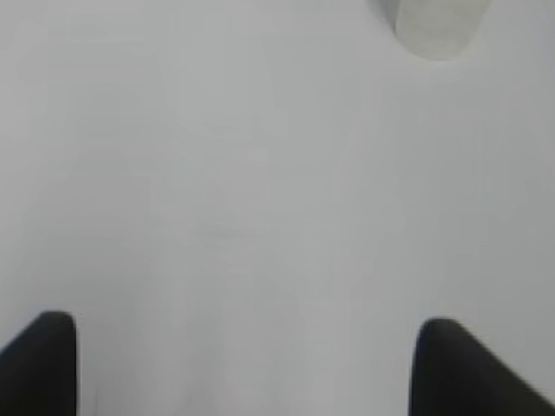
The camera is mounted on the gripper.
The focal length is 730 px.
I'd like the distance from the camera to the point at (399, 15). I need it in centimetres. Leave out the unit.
51.5

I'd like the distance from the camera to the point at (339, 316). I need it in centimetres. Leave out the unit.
39.4

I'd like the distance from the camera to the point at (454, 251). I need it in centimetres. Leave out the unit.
42.5

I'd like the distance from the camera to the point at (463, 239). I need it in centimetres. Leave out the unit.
43.0

